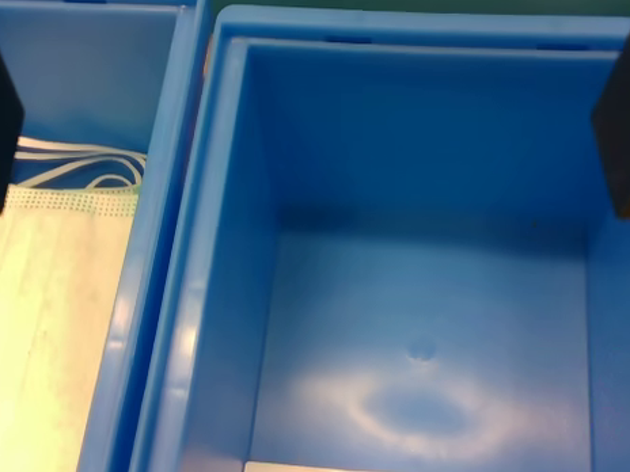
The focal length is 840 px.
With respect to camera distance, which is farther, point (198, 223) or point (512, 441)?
point (512, 441)

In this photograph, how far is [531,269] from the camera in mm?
356

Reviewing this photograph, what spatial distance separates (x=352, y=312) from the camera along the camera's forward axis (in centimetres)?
34.8

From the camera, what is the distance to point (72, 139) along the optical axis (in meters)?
0.358

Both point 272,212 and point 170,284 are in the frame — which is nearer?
point 170,284

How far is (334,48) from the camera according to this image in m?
0.264

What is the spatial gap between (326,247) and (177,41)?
0.419 feet

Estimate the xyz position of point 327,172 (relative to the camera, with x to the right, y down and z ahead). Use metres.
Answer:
(0.005, -0.026, 0.338)

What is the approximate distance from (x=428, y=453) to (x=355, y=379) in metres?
0.039

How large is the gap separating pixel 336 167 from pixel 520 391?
0.112 m

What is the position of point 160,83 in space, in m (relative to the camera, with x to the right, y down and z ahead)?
(-0.058, -0.057, 0.311)

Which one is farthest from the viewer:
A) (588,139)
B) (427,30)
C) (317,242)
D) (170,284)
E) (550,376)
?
(317,242)

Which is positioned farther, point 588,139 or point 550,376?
point 550,376

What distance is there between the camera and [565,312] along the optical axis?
34.6cm

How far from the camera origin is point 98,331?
0.339m

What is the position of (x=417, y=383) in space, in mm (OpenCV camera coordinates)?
(40, 57, 332)

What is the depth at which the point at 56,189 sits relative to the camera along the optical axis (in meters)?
0.374

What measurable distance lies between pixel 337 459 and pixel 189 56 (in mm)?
159

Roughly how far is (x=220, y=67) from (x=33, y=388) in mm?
154

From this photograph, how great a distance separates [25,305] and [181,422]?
0.153 m

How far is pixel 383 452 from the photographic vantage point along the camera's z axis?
31.9 cm

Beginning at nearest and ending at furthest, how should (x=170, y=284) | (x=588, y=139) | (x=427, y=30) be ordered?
(x=170, y=284) → (x=427, y=30) → (x=588, y=139)

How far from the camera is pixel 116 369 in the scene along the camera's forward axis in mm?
221
